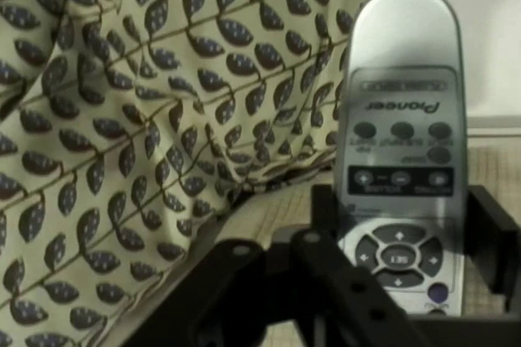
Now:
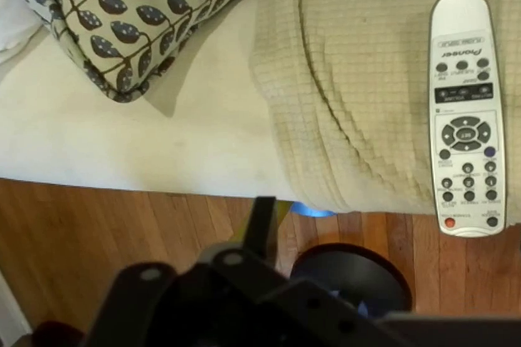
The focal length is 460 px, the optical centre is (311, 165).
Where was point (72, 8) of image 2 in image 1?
out of view
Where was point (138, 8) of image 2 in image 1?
[29, 341]
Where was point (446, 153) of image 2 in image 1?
out of view
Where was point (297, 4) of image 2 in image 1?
hidden
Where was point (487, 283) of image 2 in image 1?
out of view
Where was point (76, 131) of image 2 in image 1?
out of view
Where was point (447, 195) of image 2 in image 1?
out of view
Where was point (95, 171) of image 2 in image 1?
out of view
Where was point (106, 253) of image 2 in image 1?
out of view
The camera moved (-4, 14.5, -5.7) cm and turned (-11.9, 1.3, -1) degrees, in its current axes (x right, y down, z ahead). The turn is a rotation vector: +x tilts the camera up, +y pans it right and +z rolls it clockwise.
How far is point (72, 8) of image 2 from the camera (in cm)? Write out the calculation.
In image 1: out of view, so can't triangulate
Depth by eye ≈ 30.6 cm
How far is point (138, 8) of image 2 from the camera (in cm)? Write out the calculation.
In image 1: (29, 341)
Lens distortion: small
With the camera's turn undone = (29, 341) rotated by (11.9, -1.3, 1) degrees = (28, 235)
Shift in y = 235 - 8 = 227 px
Pixels from centre = 235 - 165 = 70 px
Depth = (focal length * move down - pixels from centre * move ahead) / shift = (460 * 14.5 - 70 * (-5.7)) / 227 = (6670 - (-399)) / 227 = 7069 / 227 = 31.1 cm
